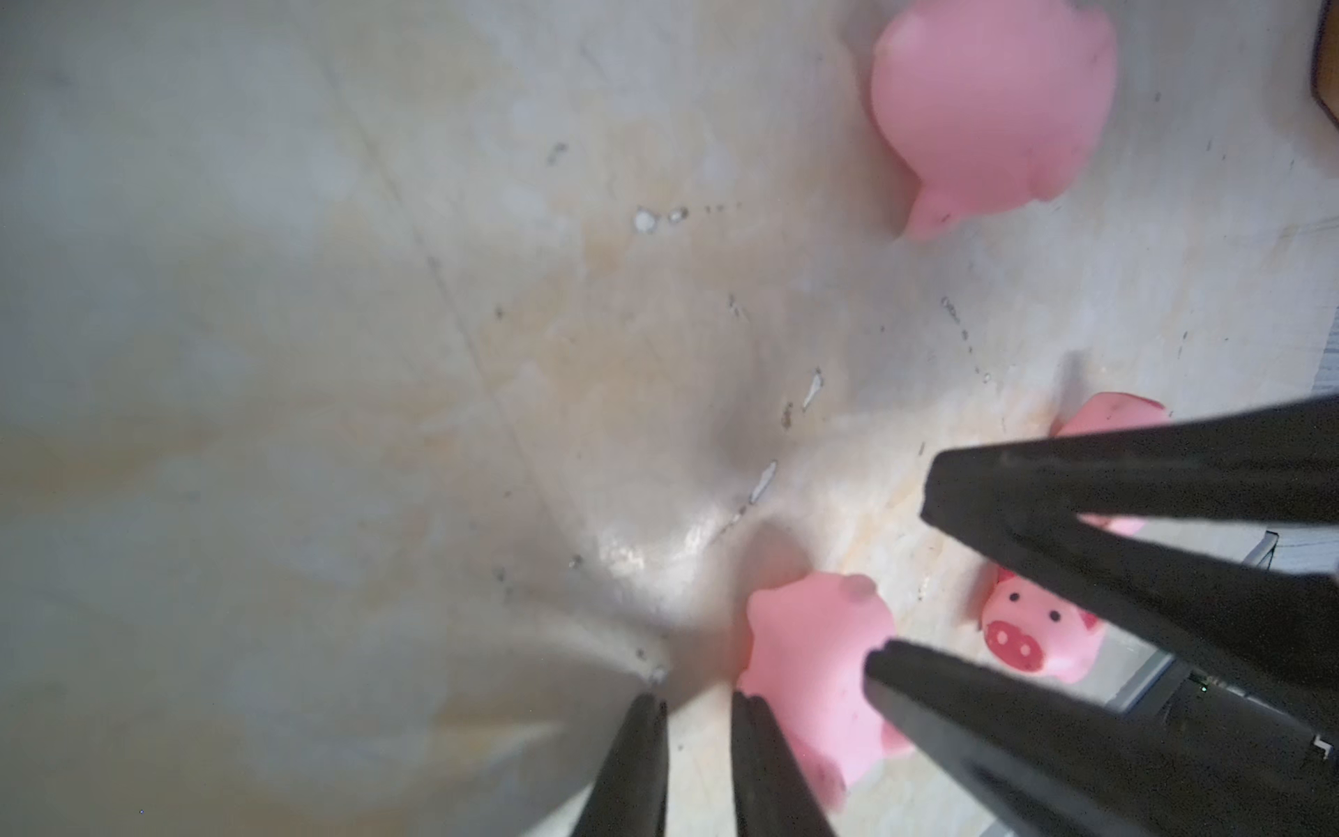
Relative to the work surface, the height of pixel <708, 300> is 0 mm.
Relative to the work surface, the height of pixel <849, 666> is 22 mm.
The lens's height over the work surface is 69 mm.
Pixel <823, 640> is 18 mm above the work surface.
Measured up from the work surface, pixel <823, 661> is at 20 mm.
